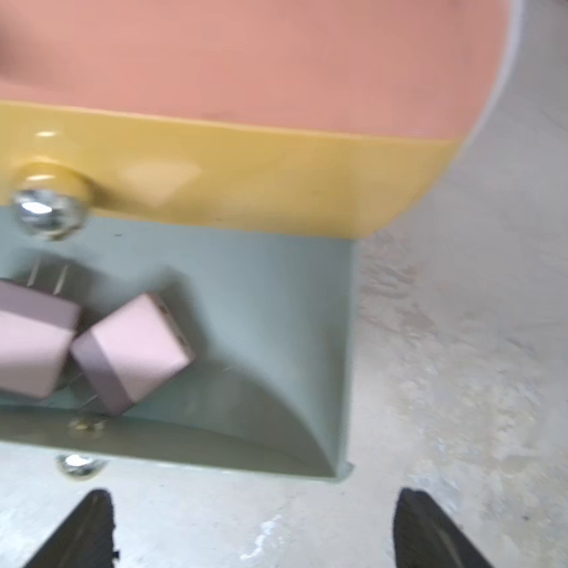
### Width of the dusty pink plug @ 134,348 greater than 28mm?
yes

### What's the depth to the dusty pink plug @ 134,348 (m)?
About 0.220m.

